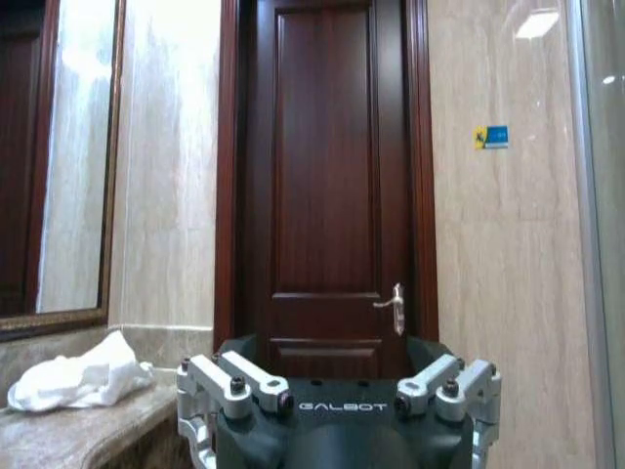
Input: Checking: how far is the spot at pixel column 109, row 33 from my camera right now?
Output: 1256 millimetres.
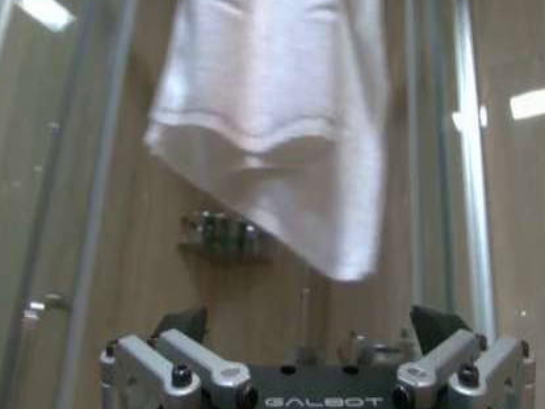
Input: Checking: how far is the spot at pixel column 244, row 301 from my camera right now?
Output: 1418 millimetres.
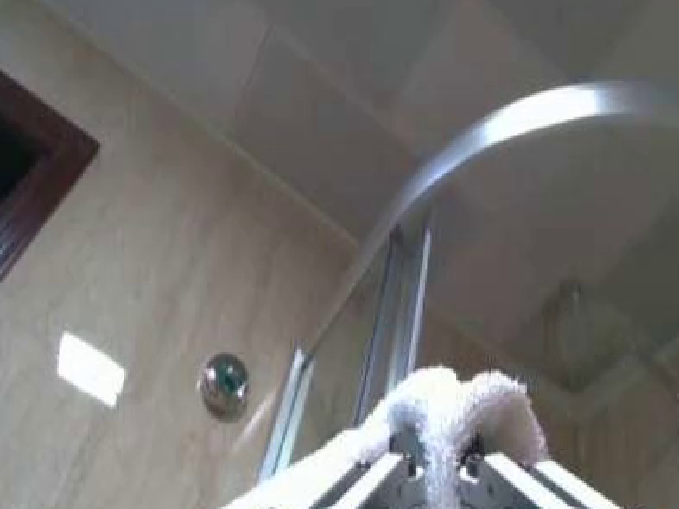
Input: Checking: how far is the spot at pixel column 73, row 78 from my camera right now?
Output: 1297 millimetres.
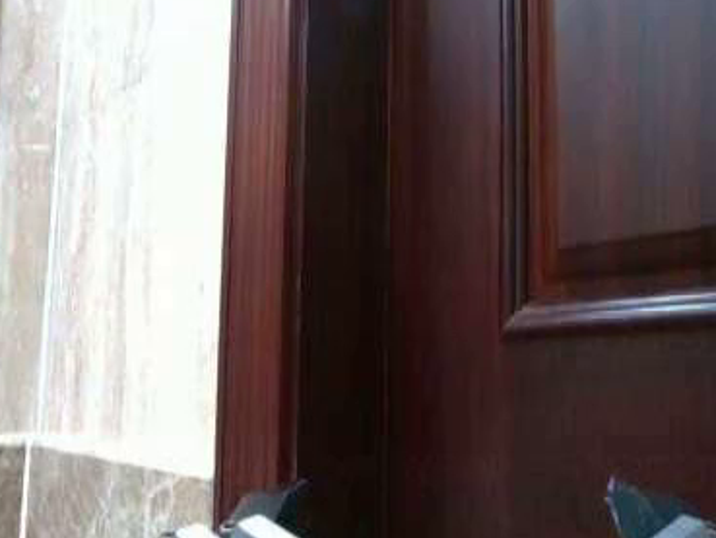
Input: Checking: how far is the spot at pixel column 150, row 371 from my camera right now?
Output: 604 millimetres.
